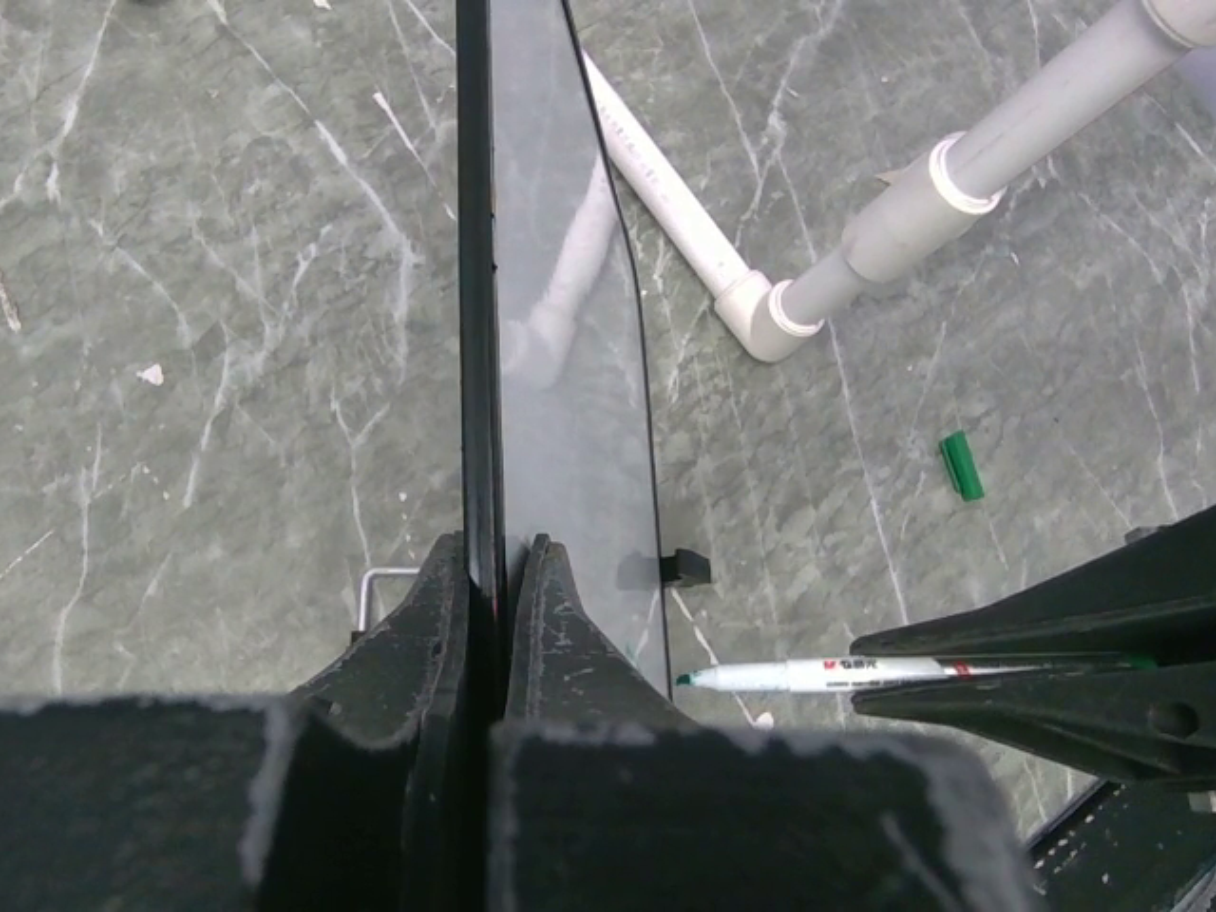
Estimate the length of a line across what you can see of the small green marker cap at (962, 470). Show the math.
Actual size: about 4.0 cm
Edges: (950, 437), (974, 501)
Size in the image = sqrt((974 - 950)^2 + (501 - 437)^2) = 68 px
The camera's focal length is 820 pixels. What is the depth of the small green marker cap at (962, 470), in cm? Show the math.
Depth = focal length * actual size / size in the image = 820 * 4.0 / 68 = 48.2 cm
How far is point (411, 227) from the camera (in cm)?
45.5
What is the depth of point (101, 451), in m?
0.387
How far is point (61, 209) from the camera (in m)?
0.414
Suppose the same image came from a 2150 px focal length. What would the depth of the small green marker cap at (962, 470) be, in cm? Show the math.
Depth = focal length * actual size / size in the image = 2150 * 4.0 / 68 = 126.5 cm
